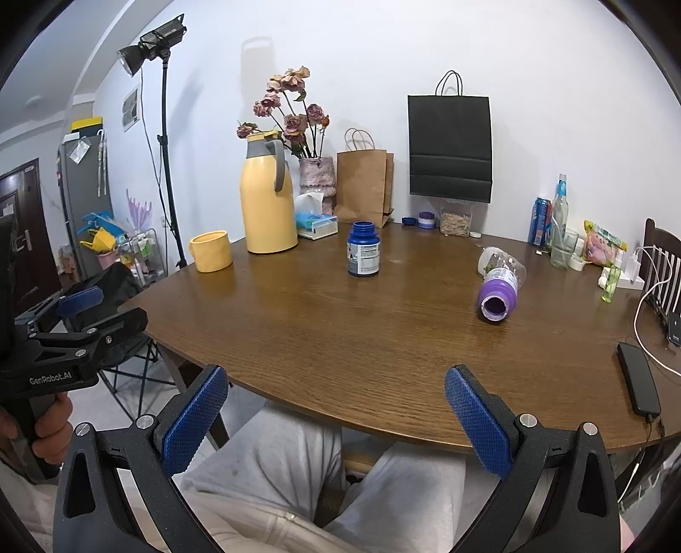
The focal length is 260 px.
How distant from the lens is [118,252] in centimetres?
151.1

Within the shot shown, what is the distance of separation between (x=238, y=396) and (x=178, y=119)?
1562mm

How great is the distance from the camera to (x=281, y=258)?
61.2 cm

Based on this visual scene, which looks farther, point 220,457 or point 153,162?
point 153,162

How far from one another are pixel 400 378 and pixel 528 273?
1.530 feet

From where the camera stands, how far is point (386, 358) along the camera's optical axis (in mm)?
302

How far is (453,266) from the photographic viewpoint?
54.2cm

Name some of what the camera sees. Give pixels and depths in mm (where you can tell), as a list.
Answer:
- brown table (383, 332): 348 mm
- phone (639, 379)
- blue jar (363, 250): 476 mm
- yellow mug (210, 251): 541 mm

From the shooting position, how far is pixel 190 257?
4.926 ft

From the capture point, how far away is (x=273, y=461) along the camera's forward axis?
30.0 centimetres

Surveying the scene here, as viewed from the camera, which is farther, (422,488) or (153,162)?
(153,162)

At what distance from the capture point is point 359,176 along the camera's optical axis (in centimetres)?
82.9

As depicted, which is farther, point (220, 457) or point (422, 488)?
point (220, 457)

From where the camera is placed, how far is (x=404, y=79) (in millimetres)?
650

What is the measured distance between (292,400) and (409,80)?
94.8 centimetres

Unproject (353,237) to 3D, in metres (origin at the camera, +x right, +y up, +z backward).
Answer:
(0.029, 0.096, -0.483)

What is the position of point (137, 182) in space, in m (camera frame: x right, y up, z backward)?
(-1.566, 0.830, -1.482)

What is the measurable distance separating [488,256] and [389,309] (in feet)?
0.791
